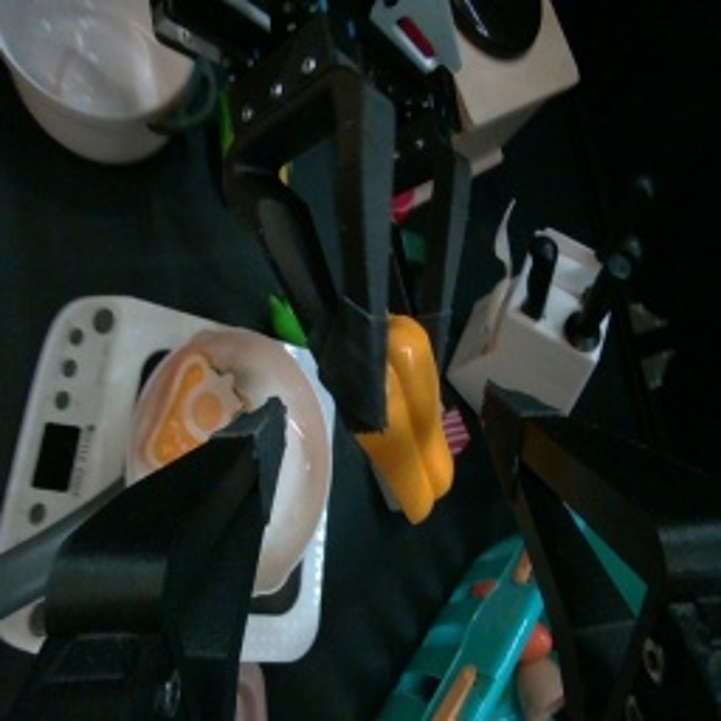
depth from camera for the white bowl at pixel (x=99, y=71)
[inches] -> The camera is 11.5 in from the white bowl at pixel (x=99, y=71).
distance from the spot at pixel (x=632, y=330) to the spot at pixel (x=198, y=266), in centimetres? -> 49.6 cm or so.
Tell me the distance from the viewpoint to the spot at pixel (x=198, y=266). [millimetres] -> 309 mm from the camera.
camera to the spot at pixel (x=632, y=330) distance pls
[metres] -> It's about 0.533 m away.
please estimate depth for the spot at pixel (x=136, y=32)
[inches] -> I'd say 12.0 in.
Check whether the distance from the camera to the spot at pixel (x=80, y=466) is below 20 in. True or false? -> True.
